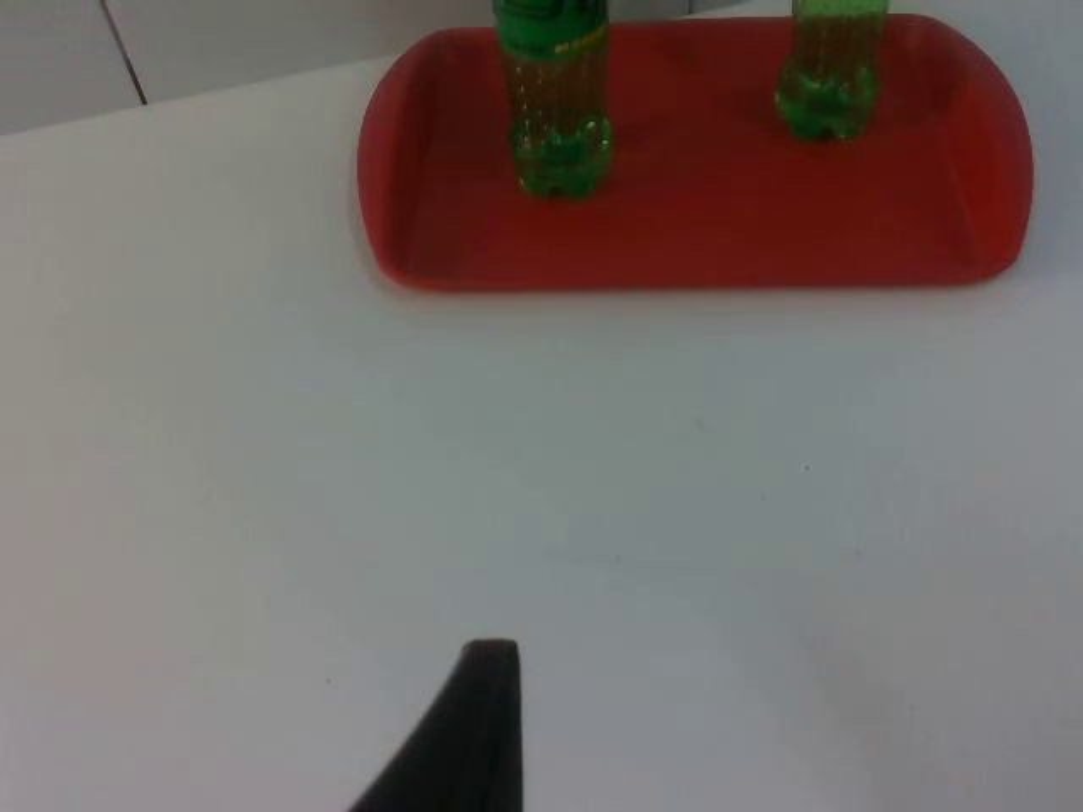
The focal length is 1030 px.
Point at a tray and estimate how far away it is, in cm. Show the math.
Position in the image: (711, 219)
Opposite edges: (357, 158), (1031, 149)
Size in pixels = √((1031 − 357)² + (158 − 149)²) = 674 px
Real size ≈ 38.1 cm
Depth = focal length × real size ÷ size in pixels = 1030 × 38.1 ÷ 674 = 58.2 cm
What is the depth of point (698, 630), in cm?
43.5
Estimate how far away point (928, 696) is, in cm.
41.0
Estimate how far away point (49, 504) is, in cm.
49.9
